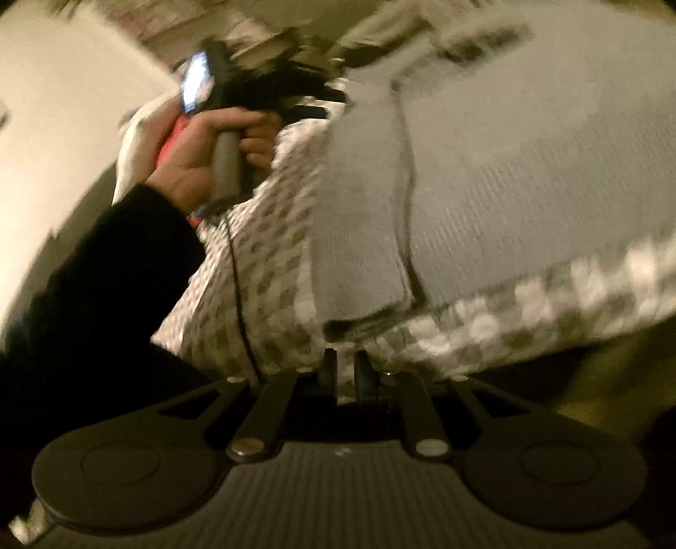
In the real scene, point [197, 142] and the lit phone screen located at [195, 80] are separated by 9 centimeters, point to point.
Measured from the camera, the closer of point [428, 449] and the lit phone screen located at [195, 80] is point [428, 449].
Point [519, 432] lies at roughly 6 centimeters from the camera.
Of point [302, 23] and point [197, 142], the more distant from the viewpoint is point [302, 23].
